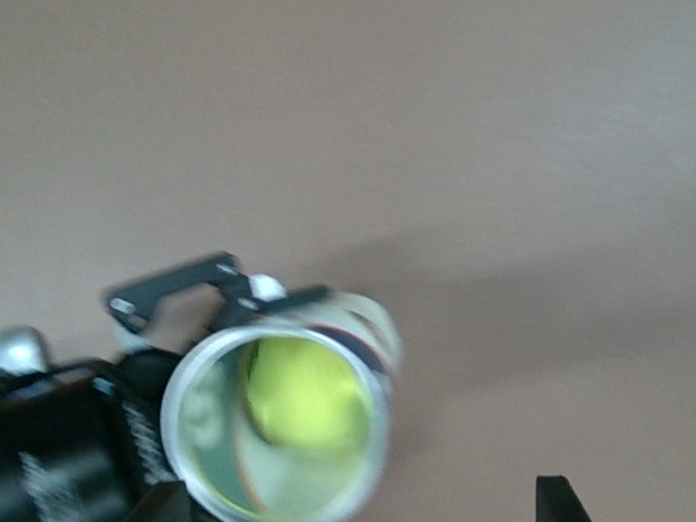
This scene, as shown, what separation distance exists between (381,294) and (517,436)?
13.6cm

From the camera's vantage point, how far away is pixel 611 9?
1.249ft

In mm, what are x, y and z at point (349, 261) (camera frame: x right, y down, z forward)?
(2, 0, 410)

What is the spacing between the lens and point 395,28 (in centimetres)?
40.2

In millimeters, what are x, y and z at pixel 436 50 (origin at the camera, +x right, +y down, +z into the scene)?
(60, -142, 398)

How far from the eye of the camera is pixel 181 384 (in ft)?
0.701

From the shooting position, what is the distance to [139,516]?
0.132 m

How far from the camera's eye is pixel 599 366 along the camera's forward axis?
0.388m

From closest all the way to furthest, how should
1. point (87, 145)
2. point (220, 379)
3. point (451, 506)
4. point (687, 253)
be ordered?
point (220, 379)
point (687, 253)
point (451, 506)
point (87, 145)

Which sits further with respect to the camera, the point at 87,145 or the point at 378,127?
the point at 87,145

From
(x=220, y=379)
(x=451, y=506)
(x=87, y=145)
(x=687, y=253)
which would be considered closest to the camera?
(x=220, y=379)

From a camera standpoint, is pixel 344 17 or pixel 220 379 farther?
pixel 344 17

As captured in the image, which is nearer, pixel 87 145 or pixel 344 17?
pixel 344 17

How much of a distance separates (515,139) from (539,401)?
0.180 metres

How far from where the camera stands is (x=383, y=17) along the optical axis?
1.321 feet

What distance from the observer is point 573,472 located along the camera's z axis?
0.391 meters

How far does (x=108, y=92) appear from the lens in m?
0.431

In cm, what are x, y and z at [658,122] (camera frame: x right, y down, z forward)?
(20.8, -9.3, 37.8)

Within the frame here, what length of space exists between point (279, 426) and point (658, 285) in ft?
0.925

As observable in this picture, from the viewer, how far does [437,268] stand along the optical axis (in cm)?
40.2

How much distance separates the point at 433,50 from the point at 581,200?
14.2 centimetres

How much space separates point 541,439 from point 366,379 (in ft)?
0.763

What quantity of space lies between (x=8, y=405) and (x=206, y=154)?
0.230m
